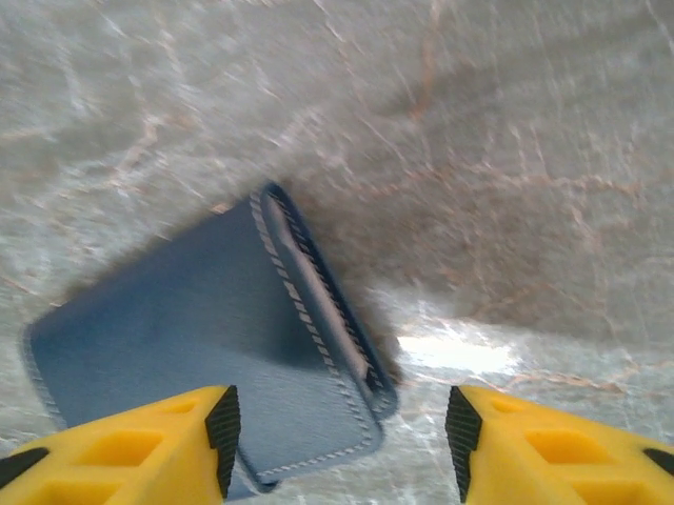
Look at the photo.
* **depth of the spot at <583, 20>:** 9.0 cm.
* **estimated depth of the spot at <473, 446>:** 7.7 cm.
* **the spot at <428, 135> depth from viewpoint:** 10.4 cm.
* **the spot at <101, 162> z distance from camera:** 12.8 cm.
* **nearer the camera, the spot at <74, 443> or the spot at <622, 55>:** The spot at <74, 443>.
